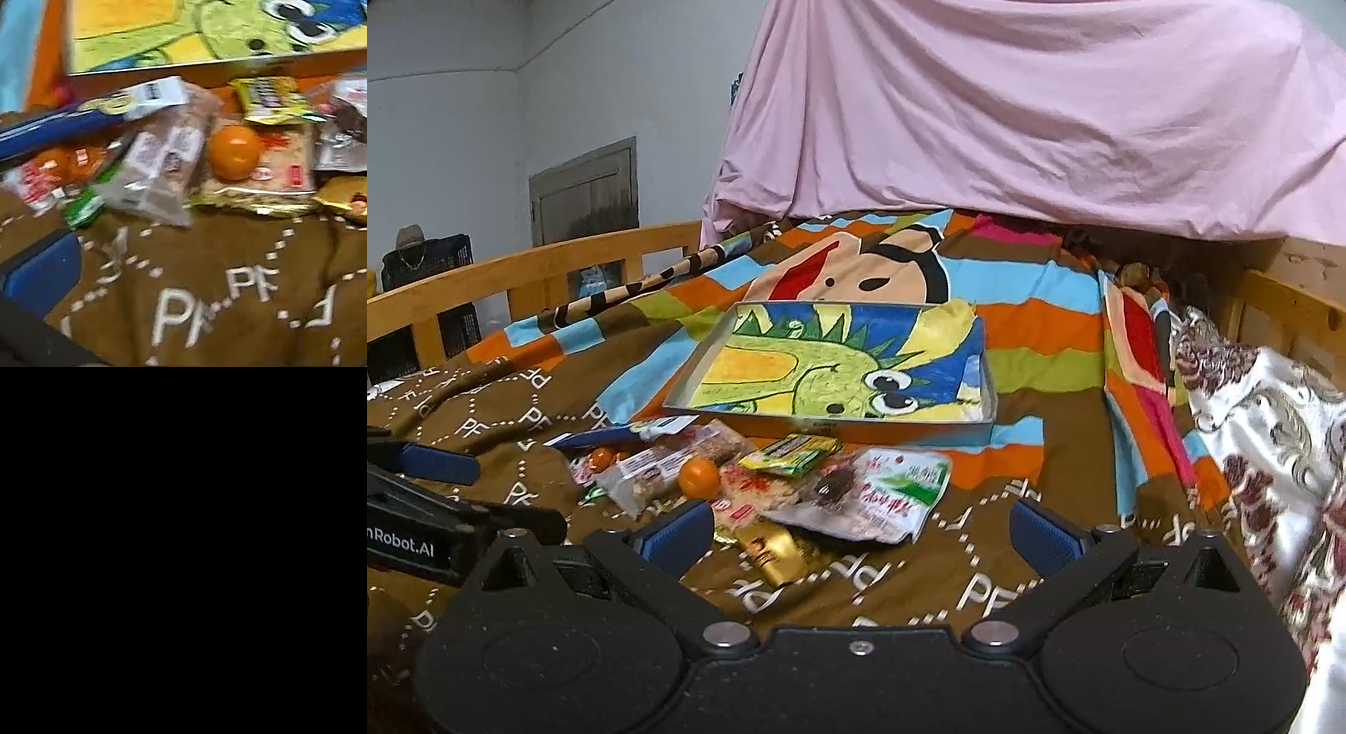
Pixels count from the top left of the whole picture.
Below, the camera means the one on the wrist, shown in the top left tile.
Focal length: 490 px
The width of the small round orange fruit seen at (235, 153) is 0.033 m.
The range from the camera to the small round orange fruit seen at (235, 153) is 0.301 m.
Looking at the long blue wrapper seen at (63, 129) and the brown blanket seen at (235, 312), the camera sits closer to the brown blanket.
